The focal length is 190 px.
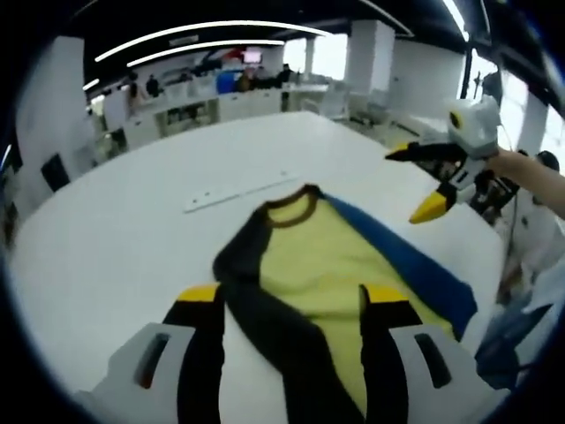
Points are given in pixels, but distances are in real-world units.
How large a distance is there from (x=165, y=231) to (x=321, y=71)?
652.1cm

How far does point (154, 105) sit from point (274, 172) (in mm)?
2577

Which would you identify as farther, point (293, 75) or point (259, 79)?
point (293, 75)

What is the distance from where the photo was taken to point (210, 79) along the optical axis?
1676 millimetres

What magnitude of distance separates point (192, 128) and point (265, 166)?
3.418m

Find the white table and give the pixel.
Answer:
(115, 230)

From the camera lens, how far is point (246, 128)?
2.457ft

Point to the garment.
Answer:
(327, 265)

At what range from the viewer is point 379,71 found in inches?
112.98

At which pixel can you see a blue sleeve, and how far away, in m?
[415,256], 0.265 m

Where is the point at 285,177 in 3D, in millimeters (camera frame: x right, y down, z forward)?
(-10, -75, 466)

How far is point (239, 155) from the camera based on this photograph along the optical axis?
1.800 ft

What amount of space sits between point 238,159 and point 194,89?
1.908m

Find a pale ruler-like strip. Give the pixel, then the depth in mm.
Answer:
[238,193], 410 mm

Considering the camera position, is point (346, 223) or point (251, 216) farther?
point (346, 223)

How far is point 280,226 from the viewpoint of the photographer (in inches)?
13.27

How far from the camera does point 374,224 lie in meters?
0.324

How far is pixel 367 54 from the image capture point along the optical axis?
8.861 ft

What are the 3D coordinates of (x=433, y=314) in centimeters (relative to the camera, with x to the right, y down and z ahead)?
(22.7, 16.9, 19.1)

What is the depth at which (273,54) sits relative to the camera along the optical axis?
5.056 meters

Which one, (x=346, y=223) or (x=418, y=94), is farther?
(x=418, y=94)
